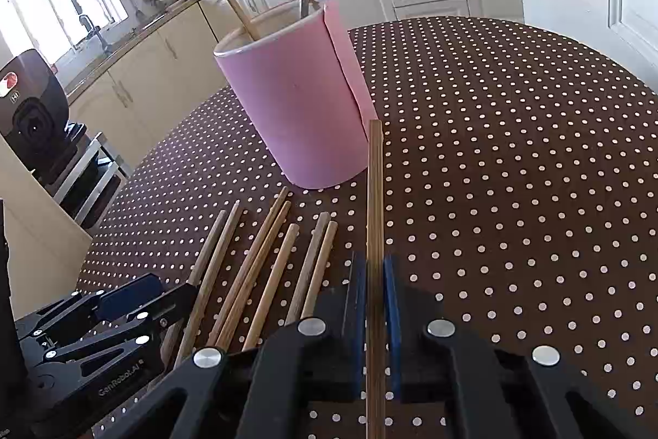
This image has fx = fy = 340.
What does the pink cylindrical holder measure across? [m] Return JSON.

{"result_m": 0.072}

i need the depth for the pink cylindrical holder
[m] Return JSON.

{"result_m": 0.170}

